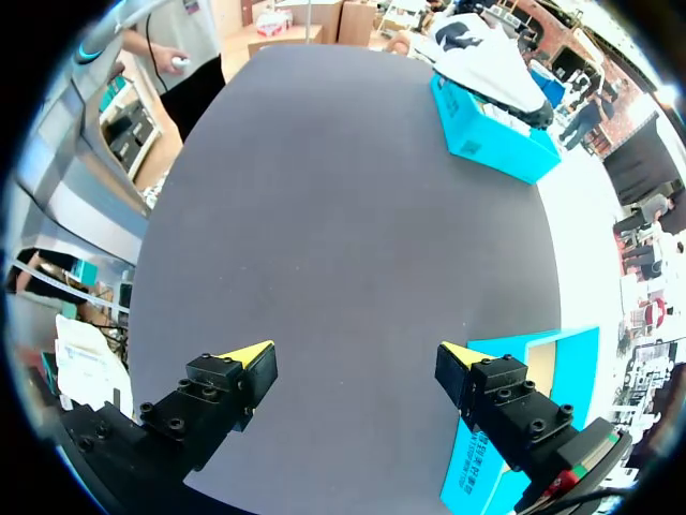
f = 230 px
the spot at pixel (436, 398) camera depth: 31.2 centimetres
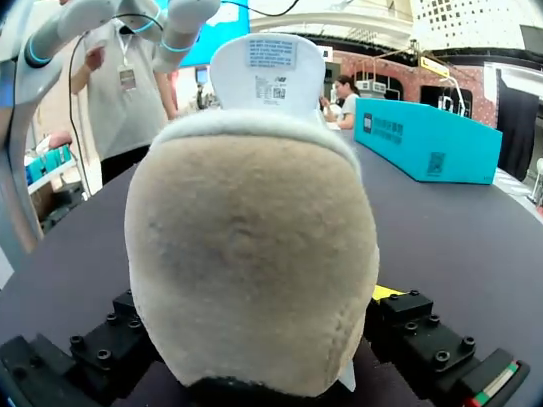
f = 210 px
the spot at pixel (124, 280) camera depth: 14.5 centimetres
